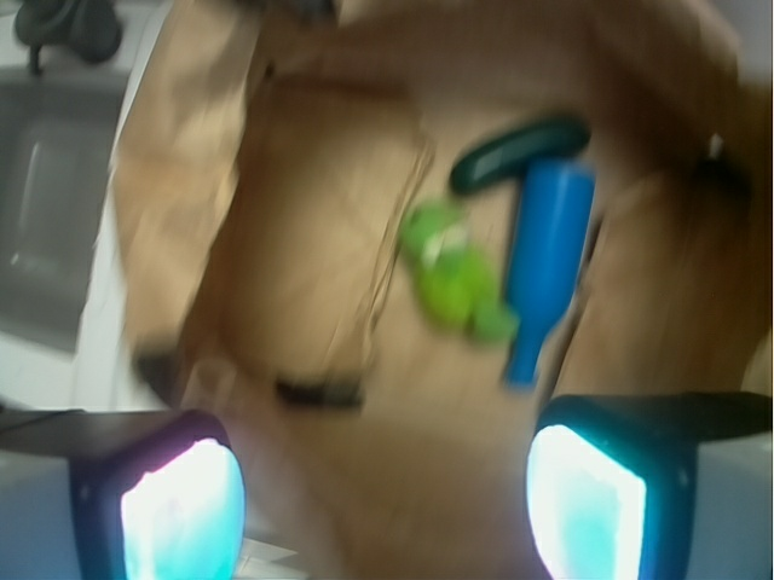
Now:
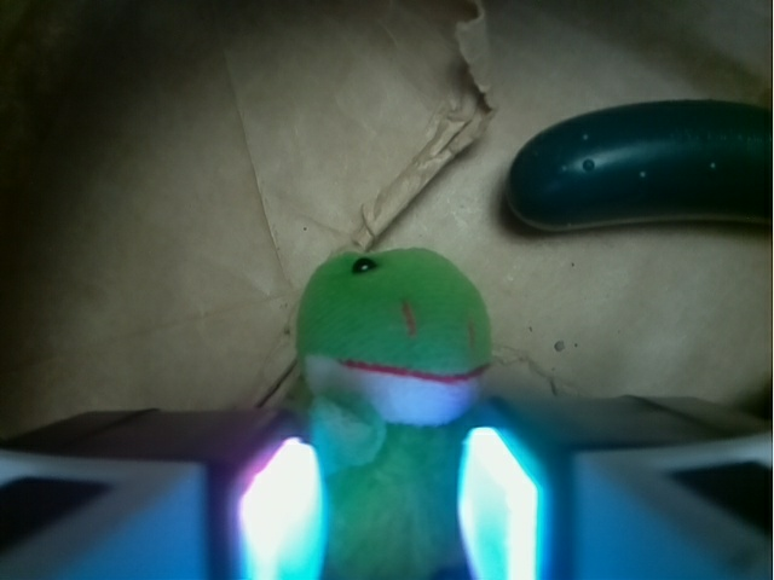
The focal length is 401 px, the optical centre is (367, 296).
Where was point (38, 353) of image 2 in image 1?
[261, 308]
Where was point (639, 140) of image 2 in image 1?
[489, 146]
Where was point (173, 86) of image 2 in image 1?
[298, 171]
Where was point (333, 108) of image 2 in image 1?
[371, 163]
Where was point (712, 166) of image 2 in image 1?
[518, 146]
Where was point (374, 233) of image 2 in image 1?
[404, 207]
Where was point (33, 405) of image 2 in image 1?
[263, 334]
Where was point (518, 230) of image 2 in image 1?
[459, 190]
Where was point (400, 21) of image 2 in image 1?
[389, 122]
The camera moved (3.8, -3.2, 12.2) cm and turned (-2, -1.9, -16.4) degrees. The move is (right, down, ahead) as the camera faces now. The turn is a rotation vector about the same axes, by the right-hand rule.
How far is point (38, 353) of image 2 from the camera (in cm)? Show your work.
In image 1: (261, 308)
Lens distortion: too large to triangulate
Depth: about 10.0 cm
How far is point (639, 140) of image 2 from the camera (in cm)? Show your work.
In image 1: (489, 146)
Lens distortion: too large to triangulate
Depth: about 6.7 cm
